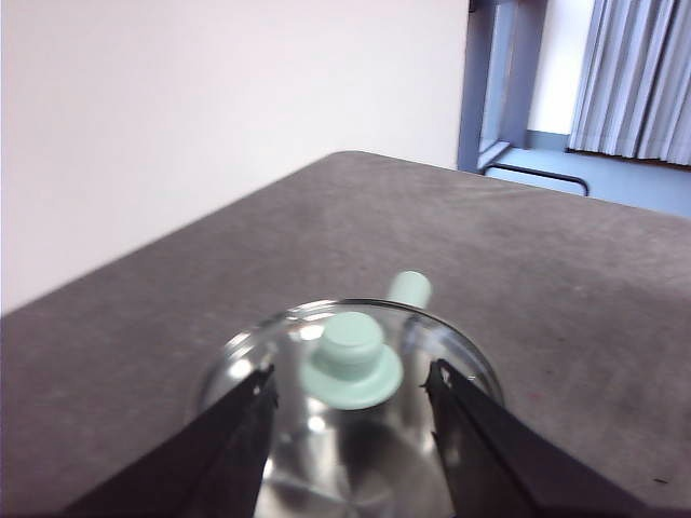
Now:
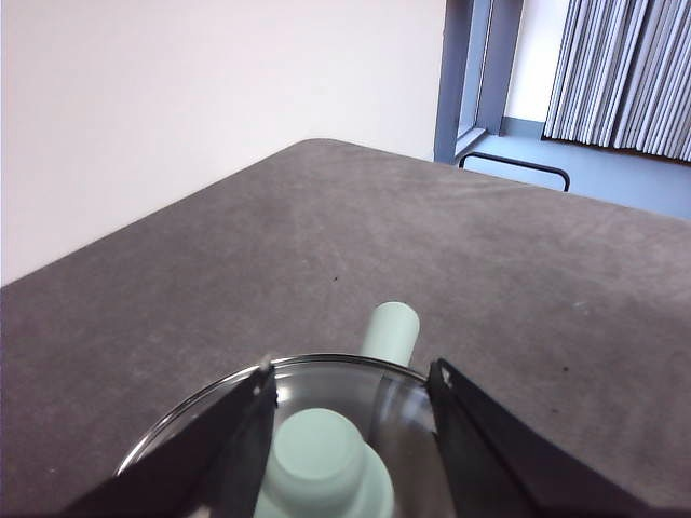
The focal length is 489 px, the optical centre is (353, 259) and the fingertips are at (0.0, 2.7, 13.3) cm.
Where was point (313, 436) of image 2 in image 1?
[349, 324]
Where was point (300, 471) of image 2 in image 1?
[340, 340]
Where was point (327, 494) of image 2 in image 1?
[357, 356]
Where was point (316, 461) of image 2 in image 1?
[350, 336]
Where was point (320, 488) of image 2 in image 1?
[352, 351]
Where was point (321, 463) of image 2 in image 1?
[353, 337]
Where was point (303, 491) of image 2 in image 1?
[341, 353]
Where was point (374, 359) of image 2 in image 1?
[392, 303]
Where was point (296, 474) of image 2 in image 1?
[337, 342]
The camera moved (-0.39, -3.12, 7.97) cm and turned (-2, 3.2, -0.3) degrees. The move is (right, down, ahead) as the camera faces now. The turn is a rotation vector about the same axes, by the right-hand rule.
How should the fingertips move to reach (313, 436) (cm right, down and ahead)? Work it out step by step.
Match in image 1: (349, 324)
Lens distortion: small
Corrected for the turn = (349, 324) rotated by (2, -3.2, 0.3) degrees = (321, 307)
Parallax in y = 307 - 436 = -129 px
Pixels from centre = 307 - 259 = 48 px
Depth = (focal length × move down - pixels from centre × move ahead) / parallax = (489 × (-3.12) - 48 × 7.97) / (-129) = (-1525.68 - 382.56) / (-129) = -1908.24 / (-129) = 14.8 cm
Right of the camera = (x - centre x) × depth / focal length = (313 - 353) × 14.8 / 489 = -1.2 cm
Down from the camera = (y - centre y) × depth / focal length = (436 - 259) × 14.8 / 489 = 5.4 cm
From the fingertips = (right, down, depth) - fingertips = (-1.2, 5.4, 14.8) - (0.0, 2.7, 13.3) = (-1.2, 2.7, 1.5) cm
Between the fingers? no
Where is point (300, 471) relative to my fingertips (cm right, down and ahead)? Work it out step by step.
Match in image 1: (340, 340)
Lens distortion: small
Corrected for the turn = (340, 340) rotated by (2, -3.2, 0.3) degrees = (312, 323)
Parallax in y = 323 - 471 = -148 px
Pixels from centre = 323 - 259 = 64 px
Depth = (focal length × move down - pixels from centre × move ahead) / parallax = (489 × (-3.12) - 64 × 7.97) / (-148) = (-1525.68 - 510.08) / (-148) = -2035.76 / (-148) = 13.8 cm
Right of the camera = (x - centre x) × depth / focal length = (300 - 353) × 13.8 / 489 = -1.5 cm
Down from the camera = (y - centre y) × depth / focal length = (471 - 259) × 13.8 / 489 = 6.0 cm
From the fingertips = (right, down, depth) - fingertips = (-1.5, 6.0, 13.8) - (0.0, 2.7, 13.3) = (-1.5, 3.3, 0.5) cm
Between the fingers? no
